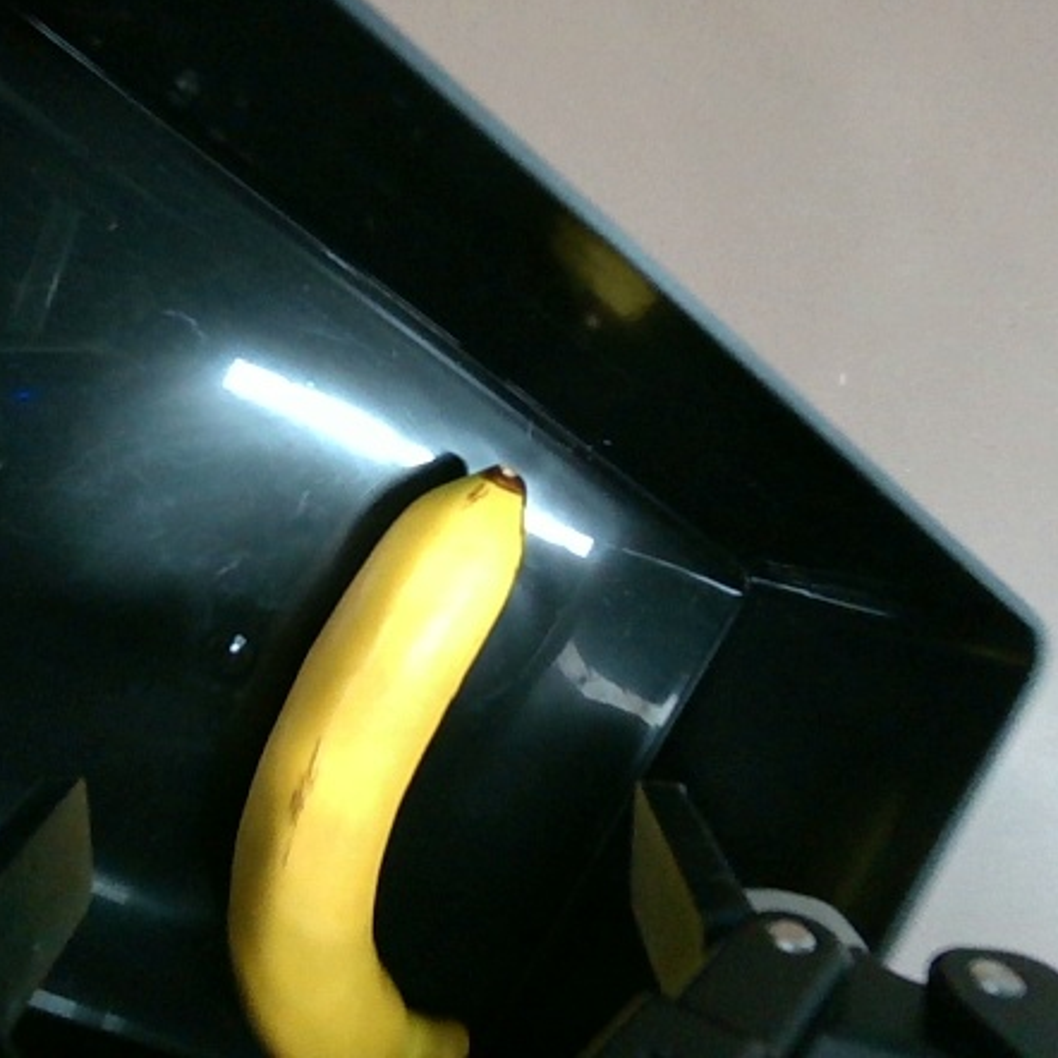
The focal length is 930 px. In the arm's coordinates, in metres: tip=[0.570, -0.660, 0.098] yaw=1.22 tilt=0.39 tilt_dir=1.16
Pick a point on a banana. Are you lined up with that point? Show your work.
Banana: pixel (367, 748)
Where the gripper would land: (242, 681)
Offset right in the picture ≈ 0.024 m
Offset up in the picture ≈ -0.009 m
Picture right, in the arm's axes = (cos(yaw), sin(yaw)) = (cos(1.22), sin(1.22)) = (0.344, 0.939)
Picture up, in the arm's axes = (-sin(yaw), cos(yaw)) = (-0.939, 0.344)
Move = offset right × picture right + offset up × picture up = 0.024 × (0.344, 0.939) + (-0.009) × (-0.939, 0.344) = (0.017, 0.019) m
Target = tip + move = (0.570, -0.660) + (0.017, 0.019) = (0.587, -0.641) m
Length of the move = √(0.017² + 0.019²) = 0.025 m
Lined up (within 0.02 m)? 0.025 ≥ 0.02, so no
